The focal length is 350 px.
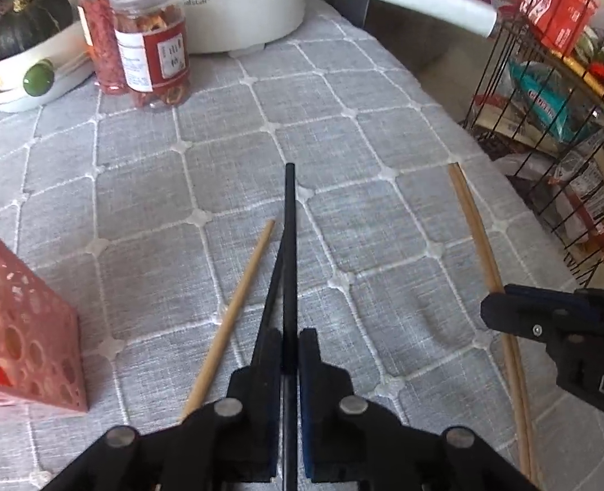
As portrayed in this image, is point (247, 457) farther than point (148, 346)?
No

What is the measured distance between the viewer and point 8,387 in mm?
87

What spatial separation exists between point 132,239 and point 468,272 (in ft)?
0.74

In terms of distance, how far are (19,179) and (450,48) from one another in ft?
4.27

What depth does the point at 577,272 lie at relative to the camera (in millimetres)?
348

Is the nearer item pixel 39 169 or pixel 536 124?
pixel 39 169

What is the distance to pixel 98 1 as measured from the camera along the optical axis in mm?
189

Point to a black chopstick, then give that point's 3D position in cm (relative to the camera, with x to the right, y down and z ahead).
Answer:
(288, 236), at (-0.7, -0.5, 17.8)

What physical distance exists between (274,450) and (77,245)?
201 millimetres

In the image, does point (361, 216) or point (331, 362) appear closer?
point (331, 362)

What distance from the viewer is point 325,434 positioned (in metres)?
0.07

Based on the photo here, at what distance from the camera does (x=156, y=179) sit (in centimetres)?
23.2

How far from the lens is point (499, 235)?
9.37 inches

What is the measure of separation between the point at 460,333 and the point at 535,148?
29.8cm

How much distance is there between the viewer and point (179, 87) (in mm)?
263

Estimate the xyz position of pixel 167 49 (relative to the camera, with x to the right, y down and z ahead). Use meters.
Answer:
(-0.102, -0.152, 0.223)

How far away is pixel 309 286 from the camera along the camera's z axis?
0.673ft

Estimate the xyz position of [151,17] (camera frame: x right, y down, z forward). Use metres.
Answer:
(-0.107, -0.168, 0.195)
